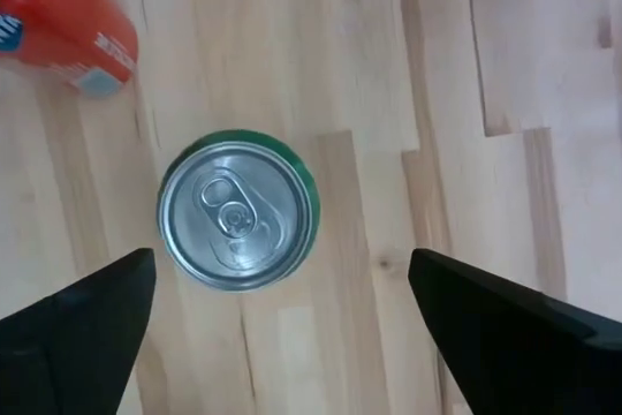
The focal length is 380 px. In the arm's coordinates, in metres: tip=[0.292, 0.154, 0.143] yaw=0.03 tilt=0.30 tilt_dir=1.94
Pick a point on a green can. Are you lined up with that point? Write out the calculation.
Green can: at (235, 213)
Where the gripper would land: (294, 250)
Offset right in the image ≈ -0.022 m
Offset up in the image ≈ 0.014 m
Image right, in the arm's axes = (cos(yaw), sin(yaw)) = (cos(0.03), sin(0.03)) = (1.000, 0.030)
Image up, in the arm's axes = (-sin(yaw), cos(yaw)) = (-0.030, 1.000)
Move = offset right × image right + offset up × image up = -0.022 × (1.000, 0.030) + 0.014 × (-0.030, 1.000) = (-0.022, 0.013) m
Target = tip + move = (0.292, 0.154) + (-0.022, 0.013) = (0.270, 0.167) m
Length of the move = √((-0.022)² + 0.013²) = 0.026 m
Lined up (within 0.02 m)? 0.026 ≥ 0.02, so no
